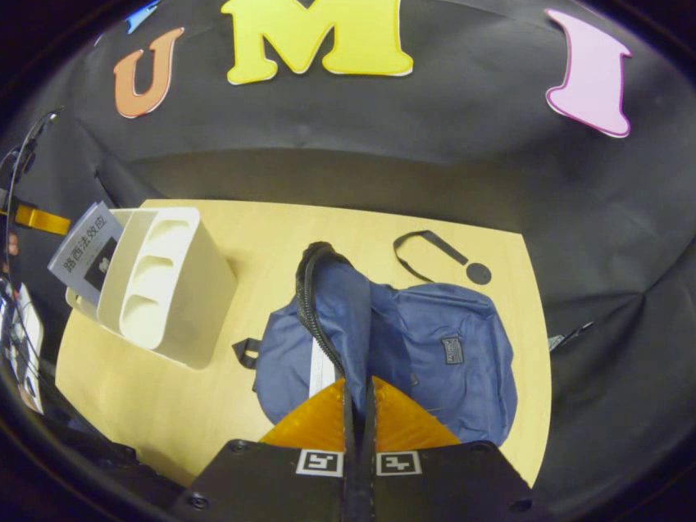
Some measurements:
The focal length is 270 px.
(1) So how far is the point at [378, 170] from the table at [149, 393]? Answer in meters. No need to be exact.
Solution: about 0.69 meters
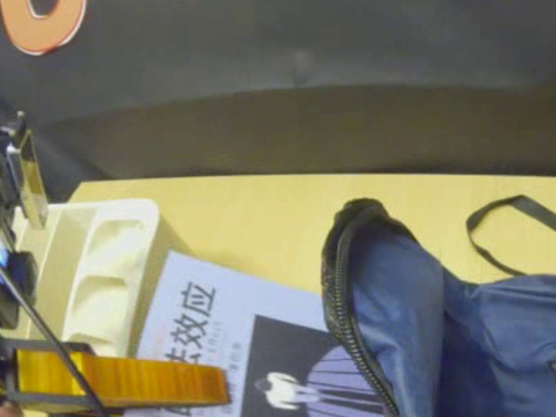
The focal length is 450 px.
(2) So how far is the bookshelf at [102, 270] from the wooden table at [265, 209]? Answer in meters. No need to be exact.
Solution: about 0.32 meters
